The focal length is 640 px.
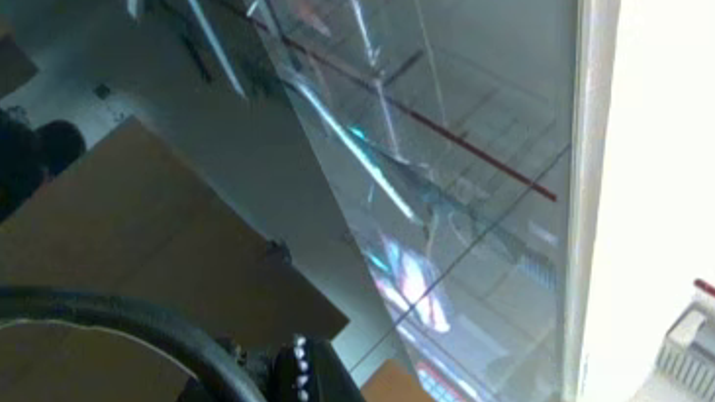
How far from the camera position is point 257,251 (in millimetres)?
806

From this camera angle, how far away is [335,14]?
1198 mm

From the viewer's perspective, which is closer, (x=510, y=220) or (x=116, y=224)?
(x=116, y=224)

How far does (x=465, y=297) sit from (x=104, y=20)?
5.351 ft

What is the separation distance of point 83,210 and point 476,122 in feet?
3.191

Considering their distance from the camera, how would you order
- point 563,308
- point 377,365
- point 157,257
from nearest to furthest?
point 157,257 → point 377,365 → point 563,308

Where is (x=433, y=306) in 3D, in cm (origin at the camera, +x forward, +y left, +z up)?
(202.7, -22.3, -31.9)

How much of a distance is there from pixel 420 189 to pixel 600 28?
0.707 m

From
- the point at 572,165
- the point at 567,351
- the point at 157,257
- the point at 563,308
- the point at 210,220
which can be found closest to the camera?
the point at 157,257

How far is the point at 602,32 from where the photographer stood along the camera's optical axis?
998mm

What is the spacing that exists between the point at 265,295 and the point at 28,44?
0.470 m

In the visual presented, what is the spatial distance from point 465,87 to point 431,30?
15.7 cm

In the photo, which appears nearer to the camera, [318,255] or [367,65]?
[318,255]

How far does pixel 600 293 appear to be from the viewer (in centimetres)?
173.9

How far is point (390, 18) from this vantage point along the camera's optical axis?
1218 mm

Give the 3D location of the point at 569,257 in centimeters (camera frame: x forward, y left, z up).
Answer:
(159.8, -49.1, -13.0)

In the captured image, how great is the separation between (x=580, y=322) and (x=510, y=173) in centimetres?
59.9

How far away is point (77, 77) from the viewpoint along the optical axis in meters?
0.525

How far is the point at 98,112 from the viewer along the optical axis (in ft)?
1.820

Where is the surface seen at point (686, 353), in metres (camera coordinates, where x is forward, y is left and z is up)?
(2.925, -1.361, -0.631)

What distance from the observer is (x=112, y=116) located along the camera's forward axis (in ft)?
1.863

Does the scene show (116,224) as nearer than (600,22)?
Yes

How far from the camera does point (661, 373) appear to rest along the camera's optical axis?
3.162 m
